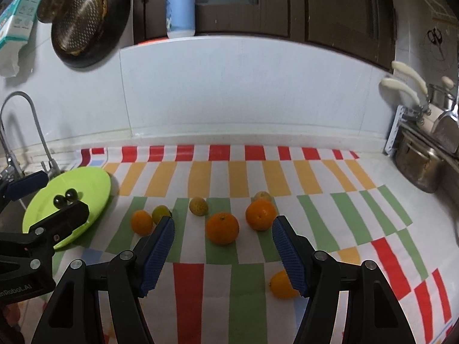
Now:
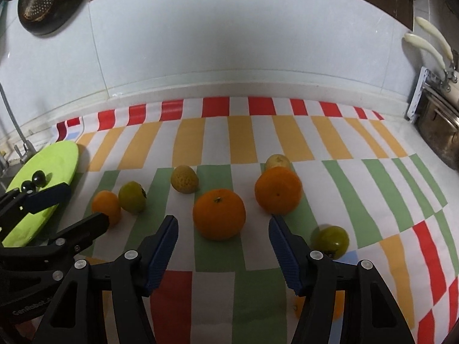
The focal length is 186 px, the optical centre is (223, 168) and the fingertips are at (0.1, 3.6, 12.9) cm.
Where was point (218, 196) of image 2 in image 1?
[222, 216]
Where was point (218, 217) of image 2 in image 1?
[222, 229]
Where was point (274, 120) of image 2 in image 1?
[263, 164]
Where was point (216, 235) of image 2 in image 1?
[220, 241]
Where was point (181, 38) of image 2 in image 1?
[195, 95]
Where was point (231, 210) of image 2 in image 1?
[230, 225]
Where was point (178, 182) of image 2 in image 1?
[195, 207]
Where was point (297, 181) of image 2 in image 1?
[274, 209]
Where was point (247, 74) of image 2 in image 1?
[245, 127]
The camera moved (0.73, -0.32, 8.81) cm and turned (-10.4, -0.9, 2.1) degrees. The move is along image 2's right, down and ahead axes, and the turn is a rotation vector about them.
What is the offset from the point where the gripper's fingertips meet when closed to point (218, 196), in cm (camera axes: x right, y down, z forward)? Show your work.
In image 1: (222, 216)
Lens distortion: too large to triangulate
Depth: about 13.5 cm
Right of the camera = (x - centre x) * depth / focal length = (218 - 223) * 13.5 / 186 = -0.4 cm
Down from the camera = (y - centre y) * depth / focal length = (196 - 168) * 13.5 / 186 = 2.0 cm
Offset = (right, down, depth) - fingertips = (-0.4, 2.0, 13.5) - (0.1, 3.6, 12.9) = (-0.5, -1.6, 0.6) cm
Is that point where the fingertips would close? maybe
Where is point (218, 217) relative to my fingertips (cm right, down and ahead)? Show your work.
In image 1: (222, 229)
Lens distortion: too large to triangulate
Depth: about 12.8 cm
Right of the camera = (x - centre x) * depth / focal length = (218 - 223) * 12.8 / 186 = -0.3 cm
Down from the camera = (y - centre y) * depth / focal length = (217 - 168) * 12.8 / 186 = 3.4 cm
Offset = (right, down, depth) - fingertips = (-0.3, 3.4, 12.8) - (0.1, 3.6, 12.9) = (-0.4, -0.2, -0.1) cm
Is that point where the fingertips would close? yes
